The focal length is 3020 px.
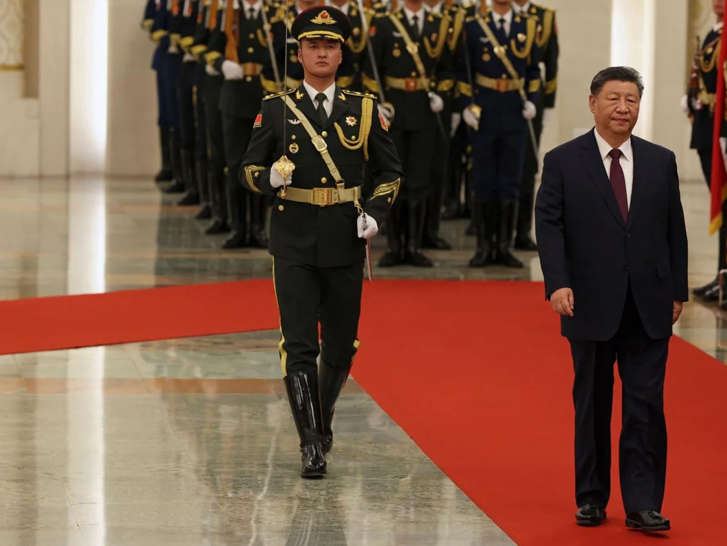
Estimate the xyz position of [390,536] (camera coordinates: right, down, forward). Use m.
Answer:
(0.08, 0.80, 9.18)

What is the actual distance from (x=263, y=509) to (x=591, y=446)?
3.61 feet

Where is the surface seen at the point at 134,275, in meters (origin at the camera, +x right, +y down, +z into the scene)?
(-1.54, 0.02, 20.31)

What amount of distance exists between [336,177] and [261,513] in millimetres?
1513

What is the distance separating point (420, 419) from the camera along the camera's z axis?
12.3 m

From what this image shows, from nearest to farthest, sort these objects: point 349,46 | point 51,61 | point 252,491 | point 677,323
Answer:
point 252,491 < point 677,323 < point 349,46 < point 51,61

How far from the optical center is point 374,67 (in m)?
20.8

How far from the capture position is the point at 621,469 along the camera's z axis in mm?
9322

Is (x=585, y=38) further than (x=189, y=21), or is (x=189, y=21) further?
(x=585, y=38)

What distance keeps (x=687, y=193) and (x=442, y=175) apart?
11.4 meters

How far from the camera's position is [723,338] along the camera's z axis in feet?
53.6

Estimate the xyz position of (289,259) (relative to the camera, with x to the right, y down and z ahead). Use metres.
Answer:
(-0.26, -0.05, 10.60)

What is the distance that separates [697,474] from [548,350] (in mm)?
4805

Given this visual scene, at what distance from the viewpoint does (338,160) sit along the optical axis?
1063cm

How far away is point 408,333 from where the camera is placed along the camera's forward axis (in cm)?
1619

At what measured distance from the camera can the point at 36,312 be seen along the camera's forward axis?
17.1m

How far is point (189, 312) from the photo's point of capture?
17.4m

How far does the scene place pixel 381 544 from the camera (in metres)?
9.00

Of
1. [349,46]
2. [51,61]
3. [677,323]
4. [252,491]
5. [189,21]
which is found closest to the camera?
[252,491]

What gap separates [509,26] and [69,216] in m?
7.41

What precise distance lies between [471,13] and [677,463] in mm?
10597

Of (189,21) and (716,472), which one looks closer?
(716,472)

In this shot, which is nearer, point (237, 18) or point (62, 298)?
point (62, 298)
